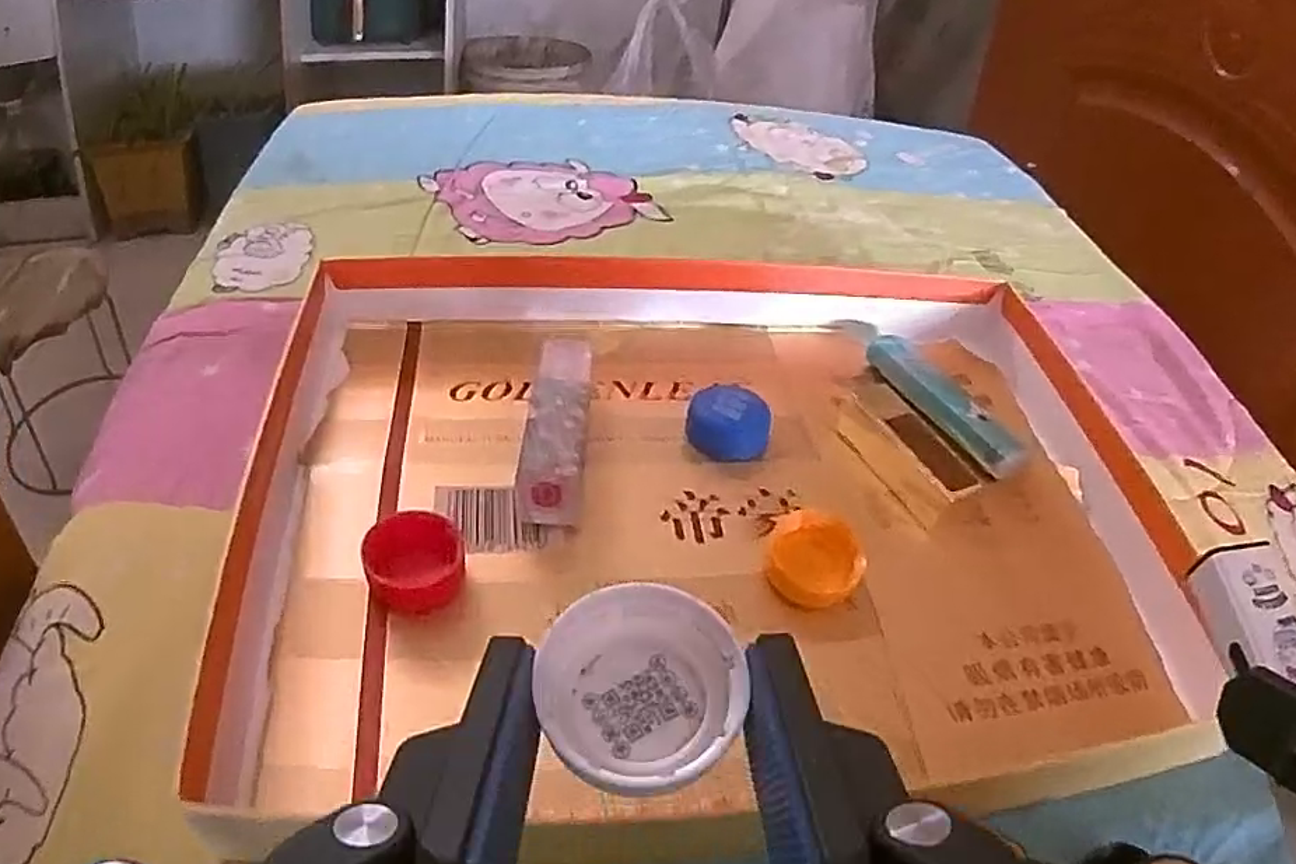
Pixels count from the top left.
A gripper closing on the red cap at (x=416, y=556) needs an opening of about 1.2 inches.
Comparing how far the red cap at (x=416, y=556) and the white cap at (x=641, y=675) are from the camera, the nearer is the white cap.
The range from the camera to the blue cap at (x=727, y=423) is 11.6 inches.
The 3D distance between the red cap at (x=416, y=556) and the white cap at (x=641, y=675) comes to 5.7 inches.
